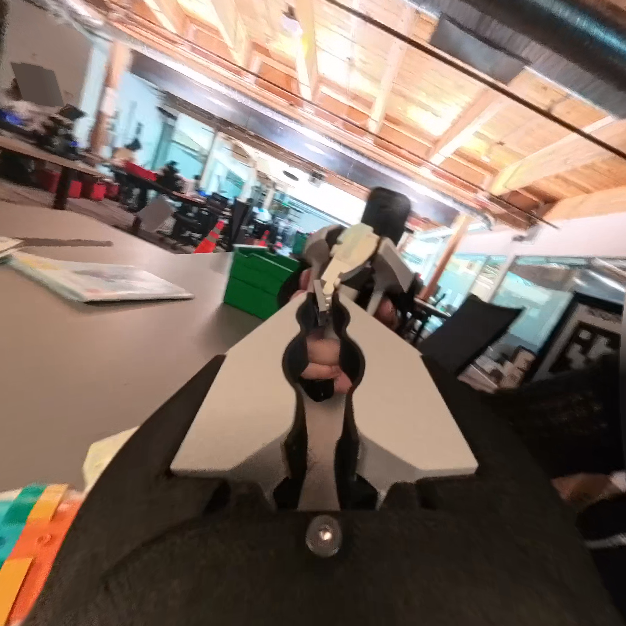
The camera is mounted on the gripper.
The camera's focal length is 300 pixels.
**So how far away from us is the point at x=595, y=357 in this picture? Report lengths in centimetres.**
70.0 centimetres.

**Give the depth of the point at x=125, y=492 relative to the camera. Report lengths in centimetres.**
5.9 centimetres.

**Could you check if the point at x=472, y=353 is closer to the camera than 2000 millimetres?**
Yes.

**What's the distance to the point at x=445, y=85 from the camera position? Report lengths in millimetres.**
4030 millimetres.

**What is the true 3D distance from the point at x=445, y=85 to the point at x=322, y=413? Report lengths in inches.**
200.1 inches.

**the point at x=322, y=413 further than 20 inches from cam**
No.

